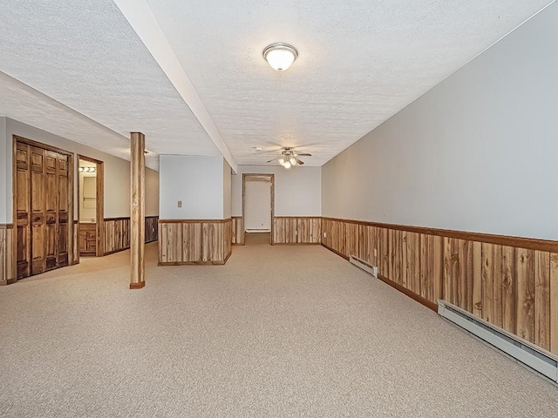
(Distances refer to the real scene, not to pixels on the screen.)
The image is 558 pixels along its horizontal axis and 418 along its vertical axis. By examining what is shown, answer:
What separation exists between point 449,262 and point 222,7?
291 cm

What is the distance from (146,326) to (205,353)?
0.84 m

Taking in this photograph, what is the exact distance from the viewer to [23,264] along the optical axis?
4.84 metres

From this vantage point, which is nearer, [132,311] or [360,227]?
[132,311]

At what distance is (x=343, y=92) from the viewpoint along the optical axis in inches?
140

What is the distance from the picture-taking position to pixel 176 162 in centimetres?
611

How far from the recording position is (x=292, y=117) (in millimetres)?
4480

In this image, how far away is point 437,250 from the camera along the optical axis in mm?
3322

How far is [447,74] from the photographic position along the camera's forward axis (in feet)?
10.2

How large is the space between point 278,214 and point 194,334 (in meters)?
6.72

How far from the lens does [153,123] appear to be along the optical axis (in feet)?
13.0

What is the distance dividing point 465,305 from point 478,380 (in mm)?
1009

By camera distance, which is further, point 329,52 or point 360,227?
point 360,227

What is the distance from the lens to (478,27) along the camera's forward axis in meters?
2.33

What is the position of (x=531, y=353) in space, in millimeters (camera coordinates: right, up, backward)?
(1676, -964, -2123)

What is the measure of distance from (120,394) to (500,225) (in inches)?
112

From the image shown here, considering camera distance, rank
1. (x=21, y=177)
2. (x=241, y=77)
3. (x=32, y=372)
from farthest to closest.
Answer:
(x=21, y=177)
(x=241, y=77)
(x=32, y=372)

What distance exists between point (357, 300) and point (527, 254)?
1.86m

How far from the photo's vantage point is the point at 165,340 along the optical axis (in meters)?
2.58

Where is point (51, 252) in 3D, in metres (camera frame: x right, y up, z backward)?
(-3.88, -0.75, -5.44)

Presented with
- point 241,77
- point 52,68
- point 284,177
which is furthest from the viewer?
point 284,177

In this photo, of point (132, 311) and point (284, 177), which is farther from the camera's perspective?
point (284, 177)

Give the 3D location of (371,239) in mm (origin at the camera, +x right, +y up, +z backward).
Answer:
(1518, -506, -5227)
